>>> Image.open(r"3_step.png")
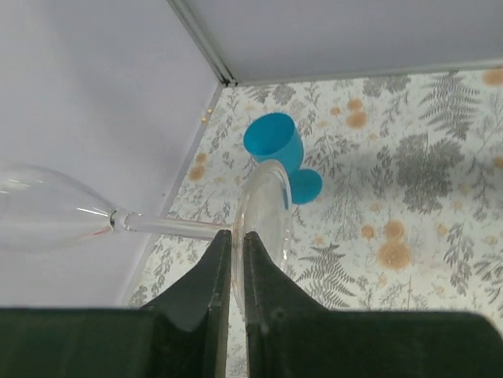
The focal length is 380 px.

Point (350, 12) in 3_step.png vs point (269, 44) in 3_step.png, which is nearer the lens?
Point (350, 12) in 3_step.png
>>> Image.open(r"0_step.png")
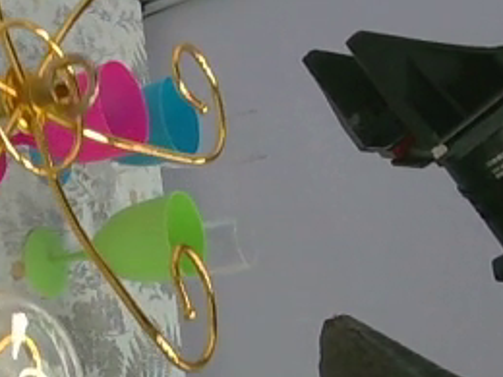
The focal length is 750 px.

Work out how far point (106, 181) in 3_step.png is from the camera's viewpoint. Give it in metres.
About 0.716m
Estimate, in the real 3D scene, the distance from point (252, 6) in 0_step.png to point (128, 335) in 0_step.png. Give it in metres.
About 0.522m
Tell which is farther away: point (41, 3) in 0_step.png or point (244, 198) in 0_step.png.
Point (244, 198) in 0_step.png
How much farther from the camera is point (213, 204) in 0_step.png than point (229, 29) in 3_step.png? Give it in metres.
0.239m
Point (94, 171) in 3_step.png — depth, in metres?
About 0.691m
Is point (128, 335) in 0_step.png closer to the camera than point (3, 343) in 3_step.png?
Nope
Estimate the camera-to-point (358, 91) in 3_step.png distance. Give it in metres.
About 0.768m
